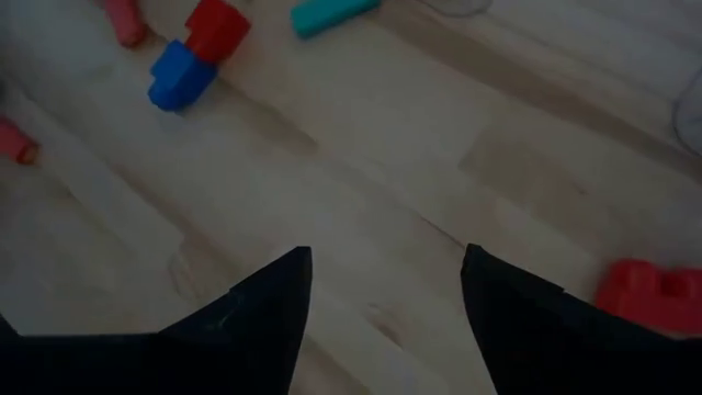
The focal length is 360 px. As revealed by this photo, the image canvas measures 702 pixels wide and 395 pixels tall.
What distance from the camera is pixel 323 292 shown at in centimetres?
29.2

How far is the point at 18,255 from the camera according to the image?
37.1cm

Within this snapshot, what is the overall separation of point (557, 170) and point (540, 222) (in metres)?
0.040

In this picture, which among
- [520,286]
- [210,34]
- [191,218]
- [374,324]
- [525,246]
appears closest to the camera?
[520,286]

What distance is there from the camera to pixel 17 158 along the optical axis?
14.39 inches

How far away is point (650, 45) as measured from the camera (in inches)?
9.92

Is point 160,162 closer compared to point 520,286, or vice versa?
point 520,286

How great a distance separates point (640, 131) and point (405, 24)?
0.193 meters

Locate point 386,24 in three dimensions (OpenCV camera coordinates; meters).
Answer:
(0.027, -0.147, 0.299)

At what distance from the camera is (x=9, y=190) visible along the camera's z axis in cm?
38.2

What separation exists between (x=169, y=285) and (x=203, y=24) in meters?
0.235

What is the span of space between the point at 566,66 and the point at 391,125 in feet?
0.451

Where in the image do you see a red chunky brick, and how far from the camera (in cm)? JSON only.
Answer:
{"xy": [656, 296], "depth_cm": 21.5}

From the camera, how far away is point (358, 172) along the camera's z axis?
0.964 feet

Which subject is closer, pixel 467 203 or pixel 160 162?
pixel 467 203

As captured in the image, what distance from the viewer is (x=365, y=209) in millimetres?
290

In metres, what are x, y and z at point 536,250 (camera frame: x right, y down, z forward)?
(0.133, 0.038, 0.258)

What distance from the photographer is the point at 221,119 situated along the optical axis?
32.8 centimetres
